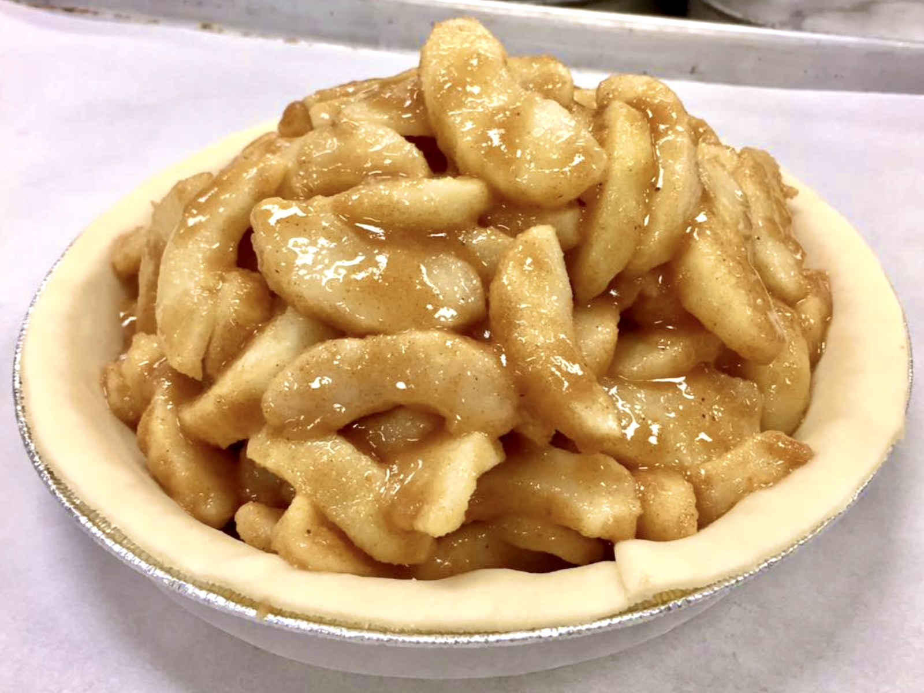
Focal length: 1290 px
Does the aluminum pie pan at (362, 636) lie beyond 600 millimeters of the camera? No
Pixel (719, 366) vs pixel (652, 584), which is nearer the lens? Pixel (652, 584)
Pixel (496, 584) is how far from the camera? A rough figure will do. ~323 millimeters
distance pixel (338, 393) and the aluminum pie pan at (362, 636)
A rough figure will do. ~63 millimeters
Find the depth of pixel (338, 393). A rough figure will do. ~335 millimeters
